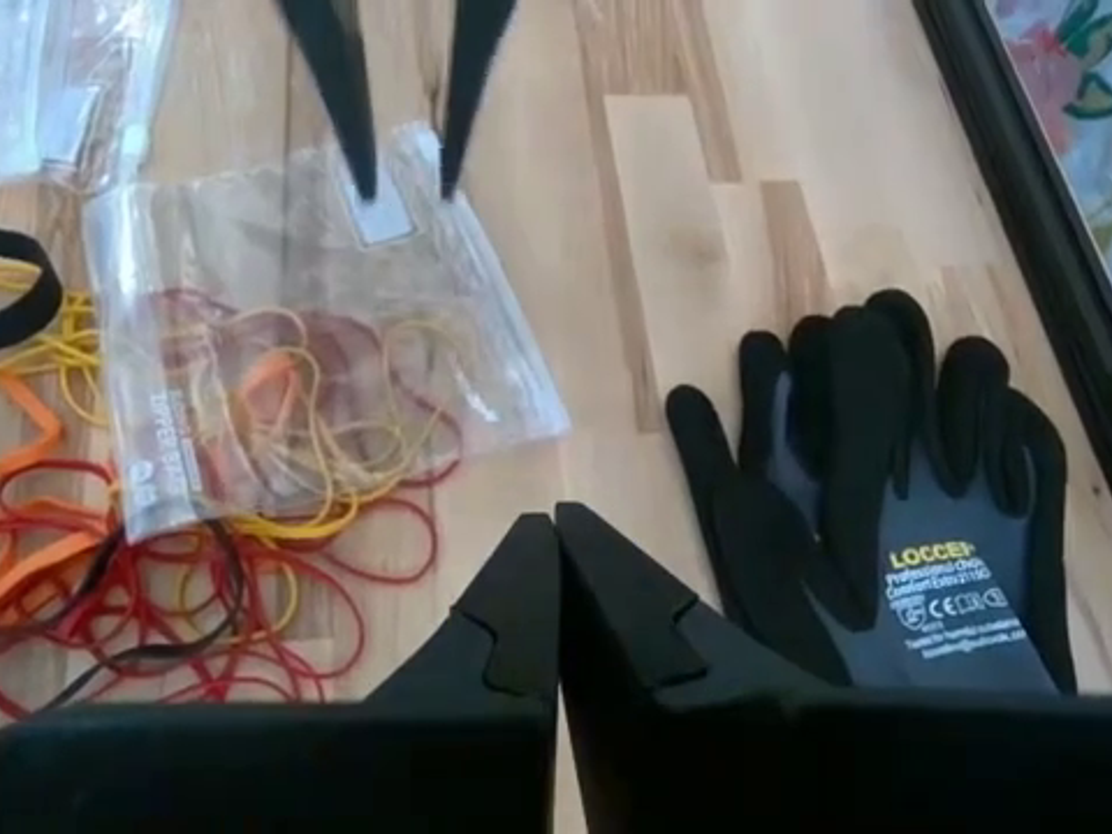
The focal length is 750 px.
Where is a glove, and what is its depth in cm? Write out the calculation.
Position in the image: (883, 506)
Endpoints: (695, 504), (1065, 488)
Size in the image = sqrt((1065 - 695)^2 + (504 - 488)^2) = 370 px
Physical size: about 13.6 cm
Depth = focal length * physical size / size in the image = 750 * 13.6 / 370 = 27.6 cm
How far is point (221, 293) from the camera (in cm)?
30.4
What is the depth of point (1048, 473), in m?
0.275
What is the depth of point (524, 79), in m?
0.360
